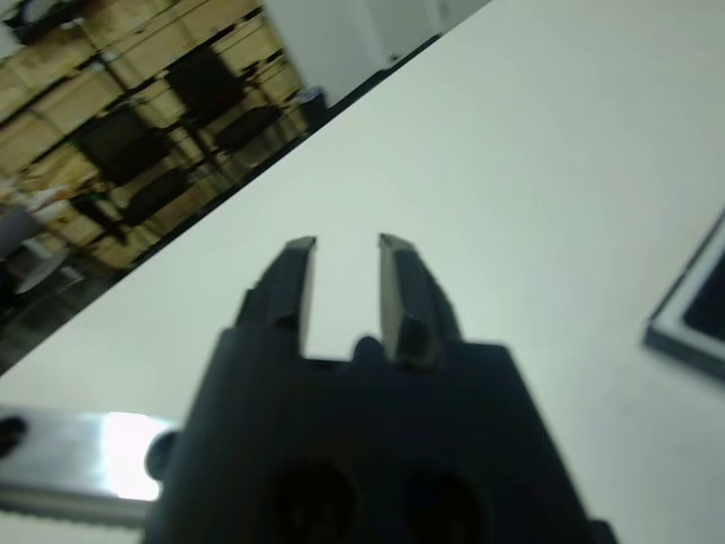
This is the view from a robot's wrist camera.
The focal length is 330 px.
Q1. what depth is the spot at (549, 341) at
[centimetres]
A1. 19.2

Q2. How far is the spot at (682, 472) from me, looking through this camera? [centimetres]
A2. 13.3

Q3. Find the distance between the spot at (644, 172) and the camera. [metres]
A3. 0.241

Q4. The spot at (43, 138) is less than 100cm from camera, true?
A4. no

